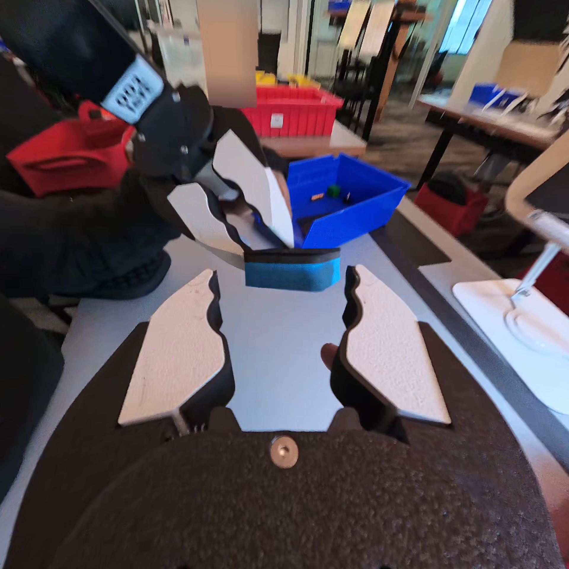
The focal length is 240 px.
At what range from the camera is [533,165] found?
344 mm

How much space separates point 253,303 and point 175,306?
0.300m

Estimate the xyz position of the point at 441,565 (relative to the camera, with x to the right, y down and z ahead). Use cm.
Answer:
(2.4, 4.3, 3.7)

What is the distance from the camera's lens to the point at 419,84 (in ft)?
14.844

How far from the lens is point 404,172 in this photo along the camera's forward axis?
2672mm

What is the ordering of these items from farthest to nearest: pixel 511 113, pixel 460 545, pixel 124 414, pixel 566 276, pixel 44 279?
pixel 511 113 → pixel 566 276 → pixel 44 279 → pixel 124 414 → pixel 460 545

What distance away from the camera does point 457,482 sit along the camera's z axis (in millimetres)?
48

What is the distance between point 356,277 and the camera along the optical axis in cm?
11.4

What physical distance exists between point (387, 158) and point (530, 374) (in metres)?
3.211

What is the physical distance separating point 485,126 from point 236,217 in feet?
5.651

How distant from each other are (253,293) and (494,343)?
385 millimetres

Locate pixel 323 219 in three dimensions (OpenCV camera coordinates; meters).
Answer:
(0.064, -0.107, 0.396)

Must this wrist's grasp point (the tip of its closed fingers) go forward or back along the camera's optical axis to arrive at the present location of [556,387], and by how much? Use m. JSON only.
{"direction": "forward", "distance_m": 0.179}

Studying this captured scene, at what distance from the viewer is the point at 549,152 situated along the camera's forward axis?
1.085 ft

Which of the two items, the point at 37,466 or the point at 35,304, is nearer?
the point at 37,466

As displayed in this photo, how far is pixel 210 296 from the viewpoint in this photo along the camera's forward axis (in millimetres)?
101

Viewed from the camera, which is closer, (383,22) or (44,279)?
(44,279)

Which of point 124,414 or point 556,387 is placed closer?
point 124,414

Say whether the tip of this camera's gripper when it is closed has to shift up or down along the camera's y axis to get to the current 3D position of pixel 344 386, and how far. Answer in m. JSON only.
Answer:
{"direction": "down", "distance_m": 0.039}

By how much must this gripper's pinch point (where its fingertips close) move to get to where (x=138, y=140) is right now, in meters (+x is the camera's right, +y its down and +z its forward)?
(-0.112, -0.102, 0.040)

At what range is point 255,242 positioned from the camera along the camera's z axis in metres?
0.500

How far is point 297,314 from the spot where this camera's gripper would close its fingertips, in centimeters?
24.8

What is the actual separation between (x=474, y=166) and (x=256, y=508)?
3.996 m

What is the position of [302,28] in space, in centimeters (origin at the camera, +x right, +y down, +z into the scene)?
(36.2, -516.9, 482.2)

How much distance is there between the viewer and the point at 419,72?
458.9 centimetres

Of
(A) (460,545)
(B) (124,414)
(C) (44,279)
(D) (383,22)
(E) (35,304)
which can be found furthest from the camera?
(D) (383,22)

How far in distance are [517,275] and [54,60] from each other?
81.23 inches
